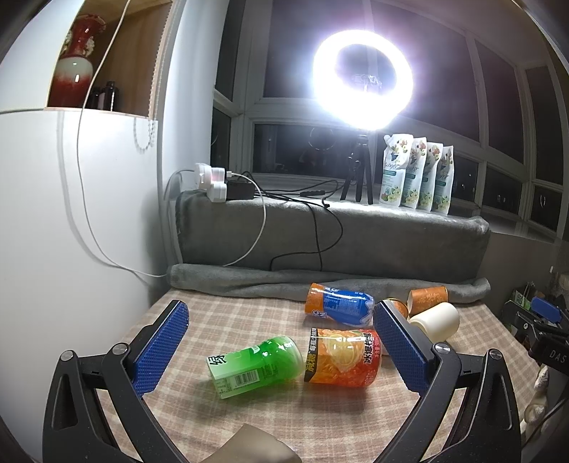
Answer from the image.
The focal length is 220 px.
(1) Verify: the toppled green bottle at (255, 365) has smaller depth from the camera than point (132, 232). It may not be in the frame, in which case answer "missing".
Solution: yes
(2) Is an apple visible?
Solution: no
